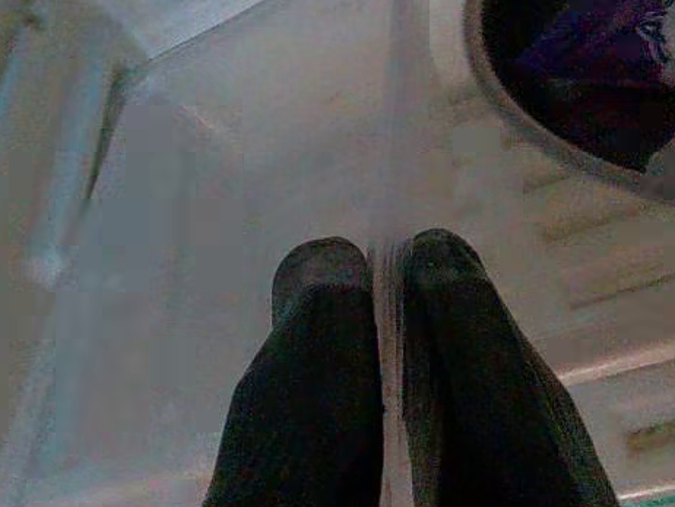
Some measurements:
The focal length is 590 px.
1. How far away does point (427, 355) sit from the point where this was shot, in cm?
7.2
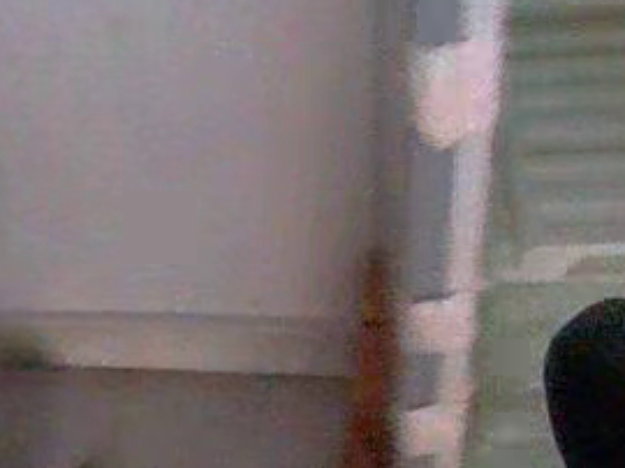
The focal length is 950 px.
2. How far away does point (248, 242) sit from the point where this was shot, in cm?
93.8
